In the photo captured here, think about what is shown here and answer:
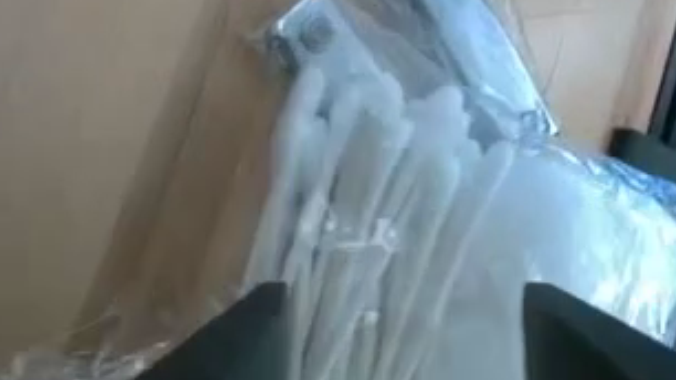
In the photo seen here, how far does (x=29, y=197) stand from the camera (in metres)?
0.099

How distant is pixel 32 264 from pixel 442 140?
0.237 ft

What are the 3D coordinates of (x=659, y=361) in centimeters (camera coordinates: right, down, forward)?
(3.5, 1.9, 7.7)

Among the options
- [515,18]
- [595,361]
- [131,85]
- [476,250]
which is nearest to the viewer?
[595,361]

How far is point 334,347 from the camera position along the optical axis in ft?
0.409

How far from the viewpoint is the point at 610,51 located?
200mm

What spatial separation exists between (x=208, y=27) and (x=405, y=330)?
0.062 metres

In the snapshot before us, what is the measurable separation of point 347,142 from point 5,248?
2.24 inches

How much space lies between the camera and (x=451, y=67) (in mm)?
138

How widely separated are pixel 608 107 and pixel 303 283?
0.394ft

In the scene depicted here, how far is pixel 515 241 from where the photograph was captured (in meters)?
0.129

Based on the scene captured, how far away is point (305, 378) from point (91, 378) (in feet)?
0.117

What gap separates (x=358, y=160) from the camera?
4.96 inches

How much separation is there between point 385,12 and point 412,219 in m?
0.039

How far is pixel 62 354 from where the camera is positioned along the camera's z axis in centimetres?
10.4

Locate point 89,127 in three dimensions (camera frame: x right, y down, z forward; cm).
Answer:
(-3.6, -0.9, 10.4)

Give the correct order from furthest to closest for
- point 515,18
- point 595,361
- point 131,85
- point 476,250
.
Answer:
point 515,18, point 476,250, point 131,85, point 595,361

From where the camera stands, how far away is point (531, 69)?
6.88 inches

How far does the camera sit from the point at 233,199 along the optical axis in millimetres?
121

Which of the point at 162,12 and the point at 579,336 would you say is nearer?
the point at 579,336

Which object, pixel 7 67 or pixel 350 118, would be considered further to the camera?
pixel 350 118

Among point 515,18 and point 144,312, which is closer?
point 144,312

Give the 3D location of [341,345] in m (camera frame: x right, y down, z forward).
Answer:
(0.001, 0.027, 0.125)
